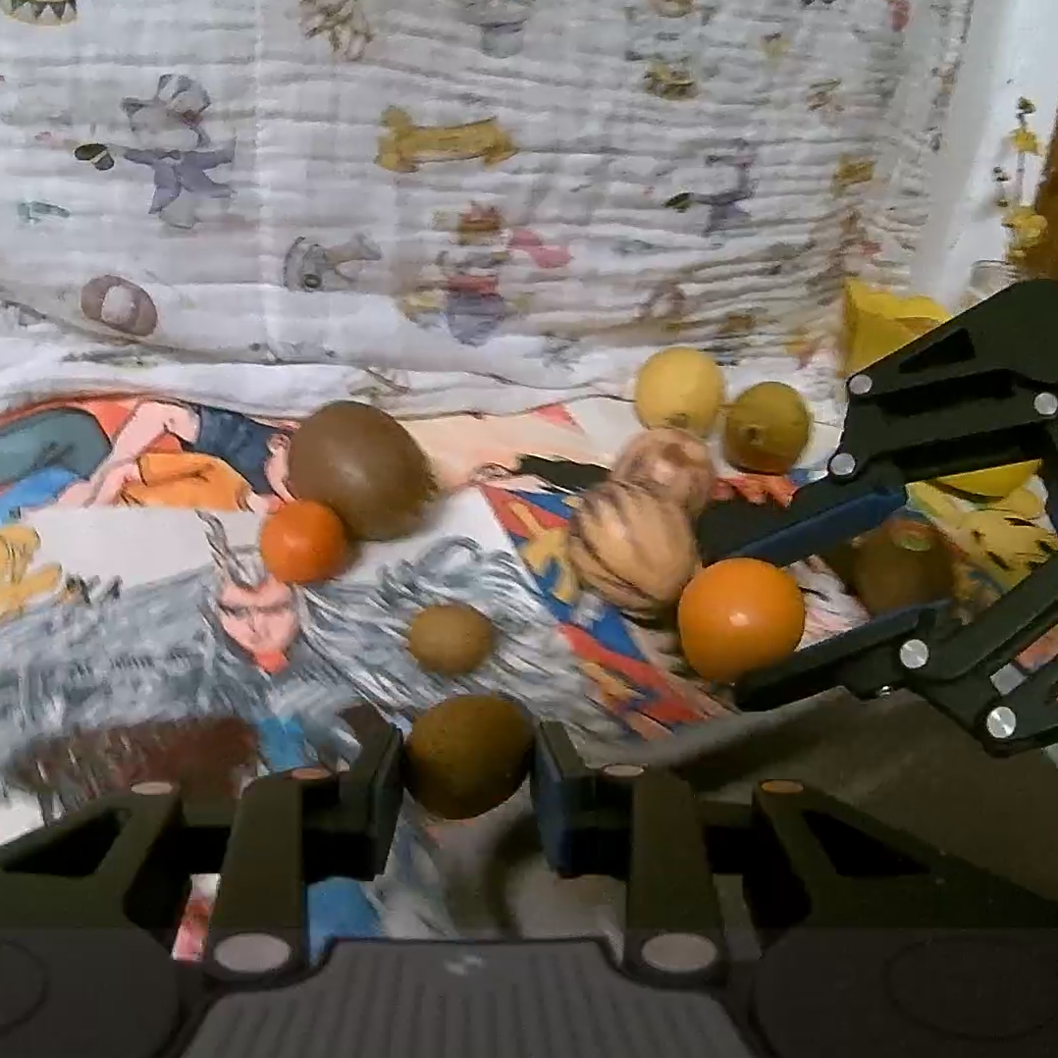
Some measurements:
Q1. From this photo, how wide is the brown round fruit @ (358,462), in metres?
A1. 0.063m

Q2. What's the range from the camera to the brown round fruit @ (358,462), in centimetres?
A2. 28.4cm

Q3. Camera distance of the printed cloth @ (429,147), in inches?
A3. 11.9in

